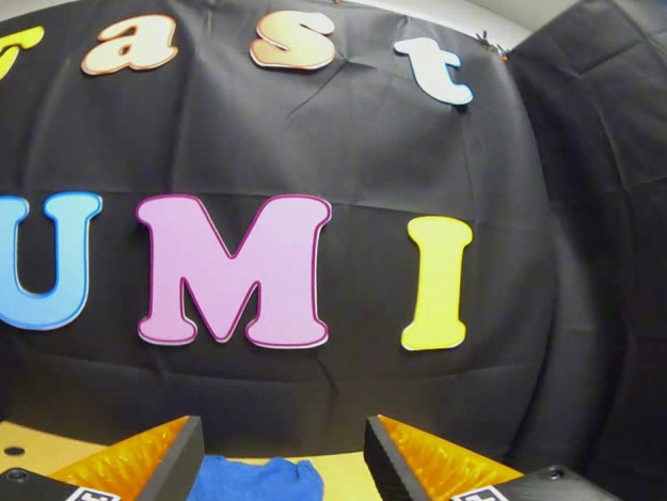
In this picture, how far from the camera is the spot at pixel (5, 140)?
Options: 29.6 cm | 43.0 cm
43.0 cm
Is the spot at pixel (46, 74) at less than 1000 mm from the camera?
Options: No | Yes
Yes
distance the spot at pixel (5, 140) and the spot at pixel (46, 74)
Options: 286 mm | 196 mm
196 mm
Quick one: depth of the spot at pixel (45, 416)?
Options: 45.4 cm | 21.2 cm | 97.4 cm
45.4 cm
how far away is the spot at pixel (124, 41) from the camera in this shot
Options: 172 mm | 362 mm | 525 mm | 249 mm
525 mm
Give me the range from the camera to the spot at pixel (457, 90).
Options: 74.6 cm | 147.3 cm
74.6 cm
